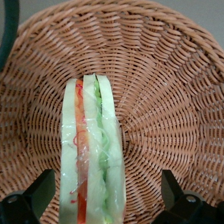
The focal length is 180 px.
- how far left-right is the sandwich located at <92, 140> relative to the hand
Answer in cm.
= left by 1.3
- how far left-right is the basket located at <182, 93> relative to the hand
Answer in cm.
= right by 8.4
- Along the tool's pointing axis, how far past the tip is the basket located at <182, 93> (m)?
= 0.067
